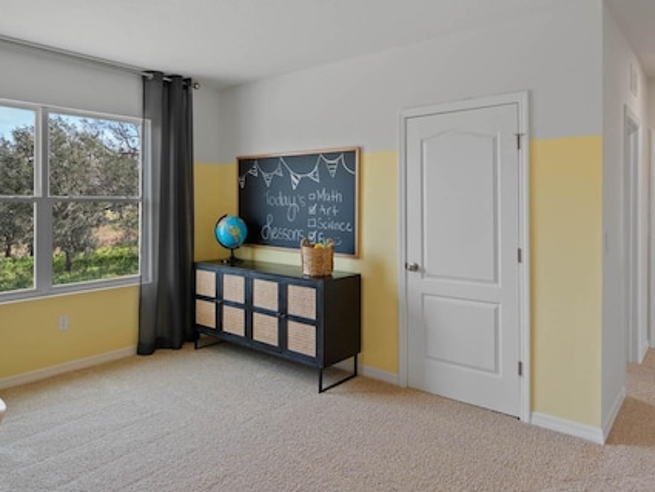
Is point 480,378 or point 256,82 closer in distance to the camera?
point 480,378

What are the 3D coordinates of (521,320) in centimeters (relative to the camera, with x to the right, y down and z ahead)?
(117, 44, 298)

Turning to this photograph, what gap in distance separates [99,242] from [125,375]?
111 cm

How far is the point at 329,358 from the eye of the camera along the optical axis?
3590 mm

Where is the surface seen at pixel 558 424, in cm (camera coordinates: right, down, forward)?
(134, 103, 283)

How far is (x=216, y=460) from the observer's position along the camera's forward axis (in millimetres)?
2644

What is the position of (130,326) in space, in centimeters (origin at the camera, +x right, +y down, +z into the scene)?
(-167, 69, 448)

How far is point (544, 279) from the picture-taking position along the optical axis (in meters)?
2.89

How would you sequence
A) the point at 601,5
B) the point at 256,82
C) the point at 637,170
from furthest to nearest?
the point at 256,82 > the point at 637,170 > the point at 601,5

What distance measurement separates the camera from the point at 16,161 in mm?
3862

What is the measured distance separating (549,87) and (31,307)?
3.84 m

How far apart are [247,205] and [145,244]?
36.9 inches

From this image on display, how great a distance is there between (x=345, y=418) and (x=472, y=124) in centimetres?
198

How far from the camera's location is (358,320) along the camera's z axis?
3819 millimetres

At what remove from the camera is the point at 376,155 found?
146 inches

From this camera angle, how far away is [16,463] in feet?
8.71

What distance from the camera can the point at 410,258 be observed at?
3530 mm

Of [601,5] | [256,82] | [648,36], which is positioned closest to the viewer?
[601,5]

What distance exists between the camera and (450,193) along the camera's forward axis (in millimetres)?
3274

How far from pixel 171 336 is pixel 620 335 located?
3558 mm

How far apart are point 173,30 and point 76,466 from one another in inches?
102

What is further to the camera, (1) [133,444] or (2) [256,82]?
(2) [256,82]

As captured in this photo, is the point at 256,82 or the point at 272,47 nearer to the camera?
the point at 272,47
